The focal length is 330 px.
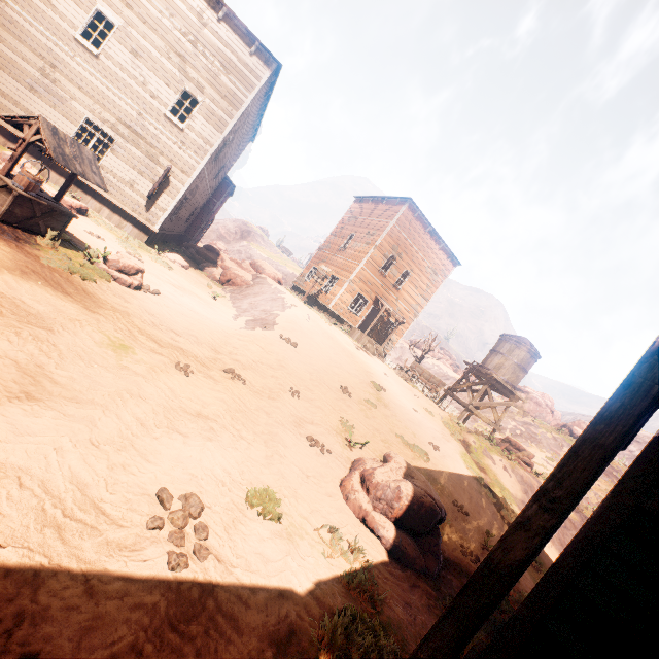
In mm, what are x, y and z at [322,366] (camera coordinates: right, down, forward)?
(-278, 1518, 13680)

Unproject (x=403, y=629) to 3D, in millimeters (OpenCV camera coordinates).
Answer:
(955, 3893, 4273)

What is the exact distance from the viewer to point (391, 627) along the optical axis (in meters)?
4.15

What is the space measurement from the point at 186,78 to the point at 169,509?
61.3ft

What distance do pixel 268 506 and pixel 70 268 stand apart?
22.4 feet

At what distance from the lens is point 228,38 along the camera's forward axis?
15.4m

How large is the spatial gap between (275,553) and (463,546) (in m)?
6.90

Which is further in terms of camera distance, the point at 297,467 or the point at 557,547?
the point at 557,547

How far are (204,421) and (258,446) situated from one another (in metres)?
1.14

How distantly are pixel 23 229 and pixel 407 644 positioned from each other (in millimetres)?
10891

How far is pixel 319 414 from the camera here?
381 inches

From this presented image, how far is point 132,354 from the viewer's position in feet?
19.3

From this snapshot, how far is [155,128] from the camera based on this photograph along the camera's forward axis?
50.6 ft

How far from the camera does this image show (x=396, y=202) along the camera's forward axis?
25.8 metres

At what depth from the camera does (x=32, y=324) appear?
15.1 ft

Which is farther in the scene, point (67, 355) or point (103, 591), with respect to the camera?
point (67, 355)

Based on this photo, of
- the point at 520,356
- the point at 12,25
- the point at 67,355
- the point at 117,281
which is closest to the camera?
the point at 67,355

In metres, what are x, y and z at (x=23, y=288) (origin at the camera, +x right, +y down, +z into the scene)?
(-4.85, -0.64, 5.21)

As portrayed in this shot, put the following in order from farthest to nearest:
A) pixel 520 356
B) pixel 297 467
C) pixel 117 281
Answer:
pixel 520 356
pixel 117 281
pixel 297 467

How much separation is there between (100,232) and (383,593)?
47.7 ft

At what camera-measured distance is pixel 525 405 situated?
4659 cm

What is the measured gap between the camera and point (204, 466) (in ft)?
14.6

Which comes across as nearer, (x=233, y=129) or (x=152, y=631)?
(x=152, y=631)
